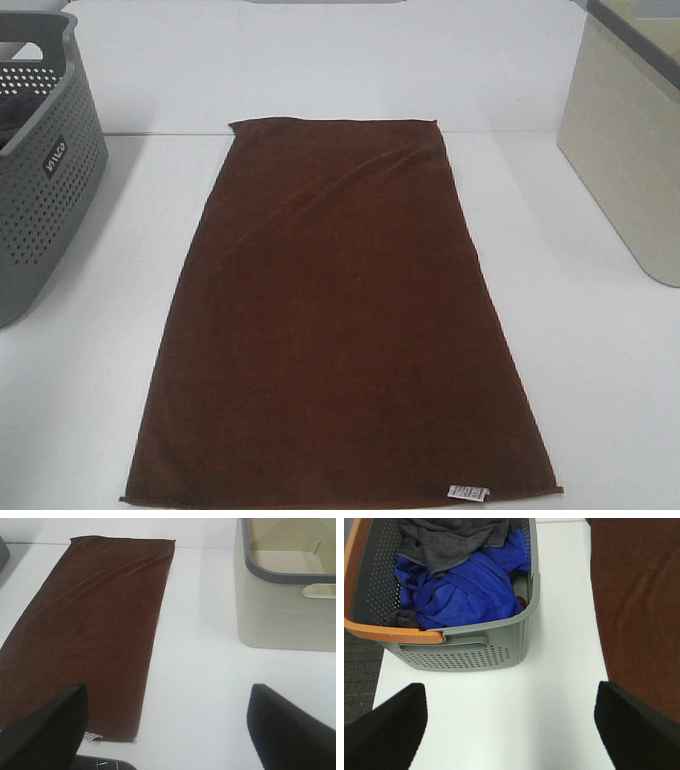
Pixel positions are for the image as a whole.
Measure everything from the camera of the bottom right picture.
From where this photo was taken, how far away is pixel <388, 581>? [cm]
Approximately 45.4 cm
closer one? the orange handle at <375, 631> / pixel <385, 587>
The orange handle at <375, 631>
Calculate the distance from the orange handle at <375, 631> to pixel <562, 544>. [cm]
Approximately 45.7 cm
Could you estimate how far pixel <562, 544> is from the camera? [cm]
Approximately 60.5 cm
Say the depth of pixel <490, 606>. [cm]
Approximately 44.5 cm
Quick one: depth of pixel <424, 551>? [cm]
Approximately 48.6 cm
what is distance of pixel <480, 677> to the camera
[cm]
Approximately 47.0 cm
